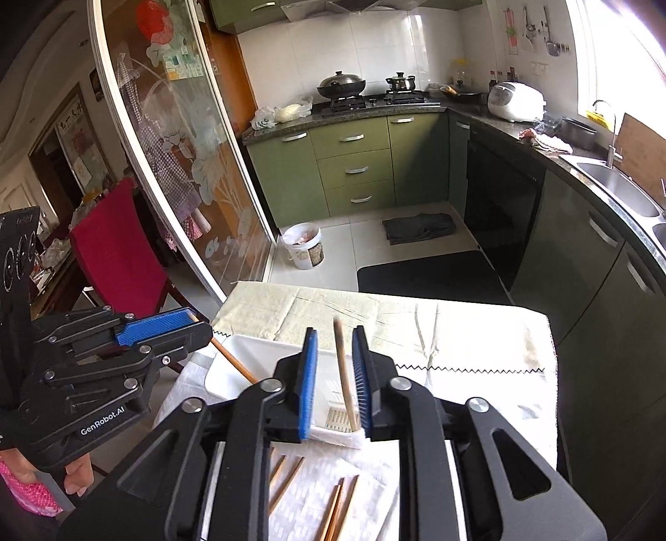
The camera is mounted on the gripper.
Operator: Would you say the spot at pixel (x=208, y=254) is behind the spot at pixel (x=399, y=403), depth-wise, from the camera's view?
Robot: Yes.
Operator: Compute the depth of the spot at pixel (x=221, y=155) in camera coordinates. Measure in m.
Robot: 1.156 m.
Operator: What's the z-distance of the spot at pixel (x=266, y=235) from the camera? Measure in m.
Robot: It's roughly 1.716 m from the lens.
Operator: does the spot at pixel (x=470, y=279) sit closer to the lens than the spot at pixel (x=511, y=263) does
Robot: No.
Operator: What distance separates the spot at pixel (x=463, y=274) from the camera? Measure in m.
Robot: About 1.268 m from the camera.
